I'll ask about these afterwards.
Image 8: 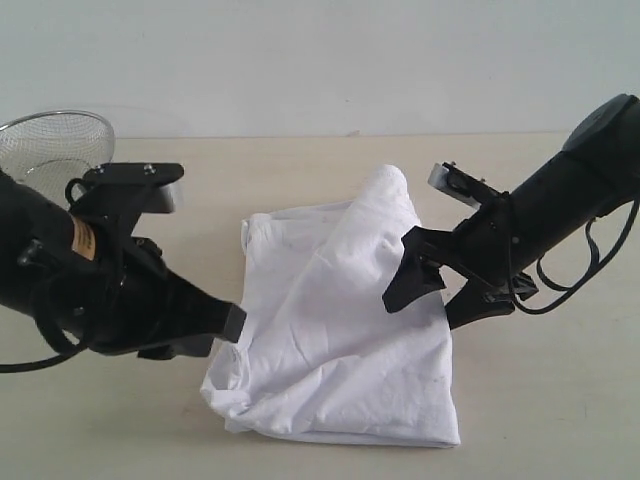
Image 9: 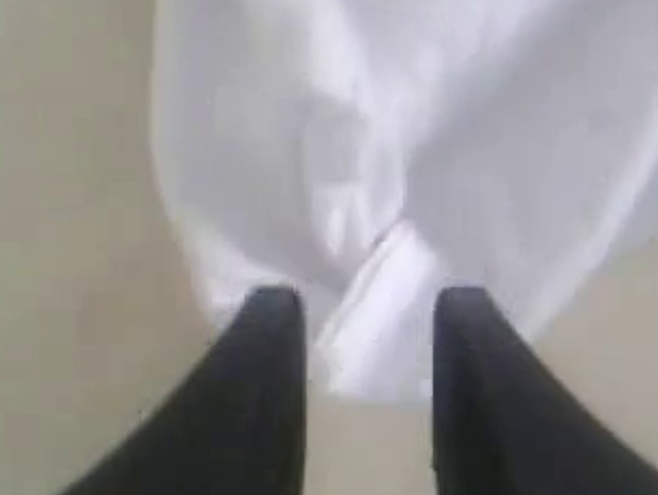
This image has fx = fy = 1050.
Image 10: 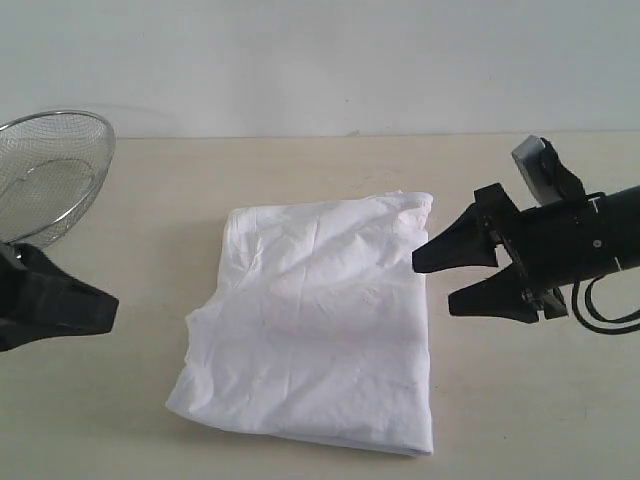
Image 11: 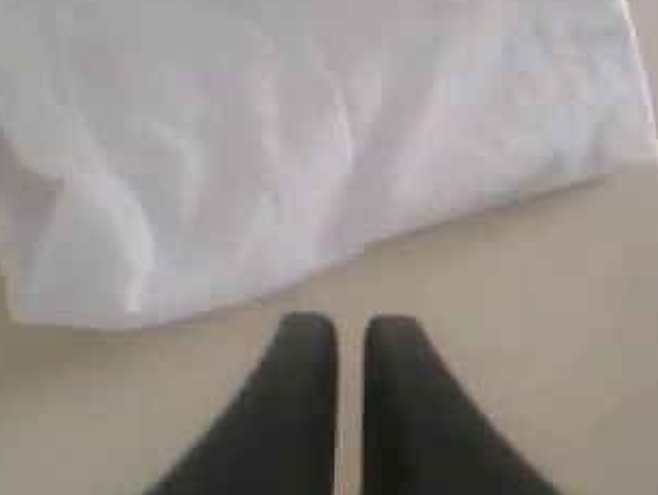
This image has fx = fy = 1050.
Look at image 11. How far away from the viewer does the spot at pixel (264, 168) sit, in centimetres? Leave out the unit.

33.8

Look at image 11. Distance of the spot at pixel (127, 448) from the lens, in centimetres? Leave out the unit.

30.8

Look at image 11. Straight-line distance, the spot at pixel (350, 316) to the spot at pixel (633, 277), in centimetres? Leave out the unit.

11.4

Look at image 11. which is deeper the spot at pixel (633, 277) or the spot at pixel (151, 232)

spot at pixel (633, 277)

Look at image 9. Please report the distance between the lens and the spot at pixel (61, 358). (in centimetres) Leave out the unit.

23.1

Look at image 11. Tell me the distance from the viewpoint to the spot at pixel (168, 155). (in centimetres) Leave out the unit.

32.7

